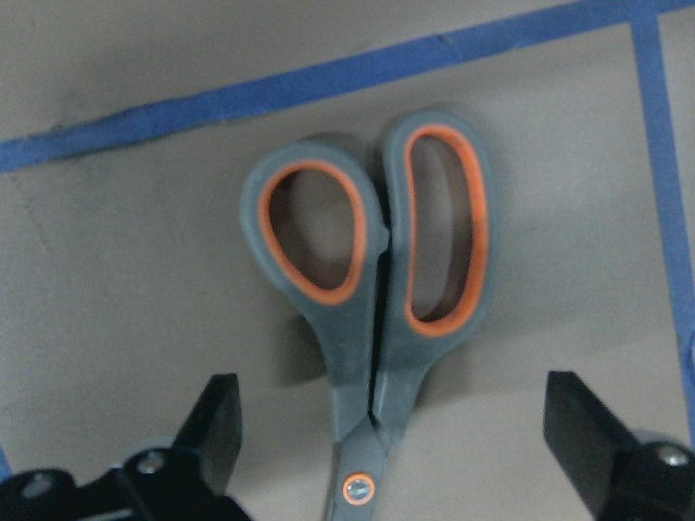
Find the real distance, not the image one, between the spot at (x=401, y=55) and the spot at (x=294, y=448). (Unit: cm)

12.7 cm

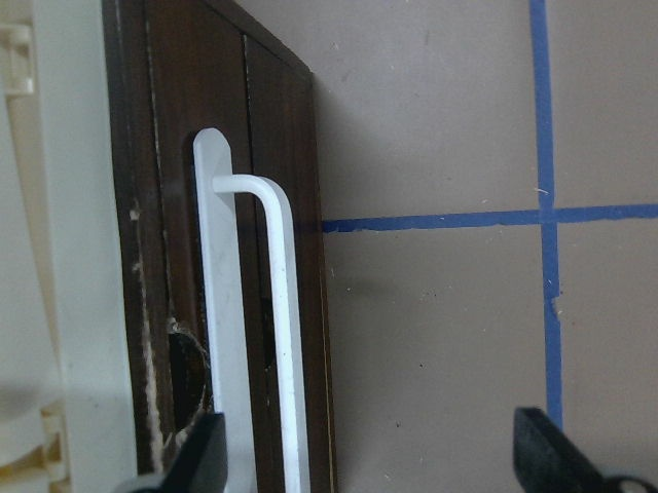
Find the real distance, not the image one, between the spot at (x=588, y=241) and the spot at (x=613, y=111). (Unit: cm)

8.5 cm

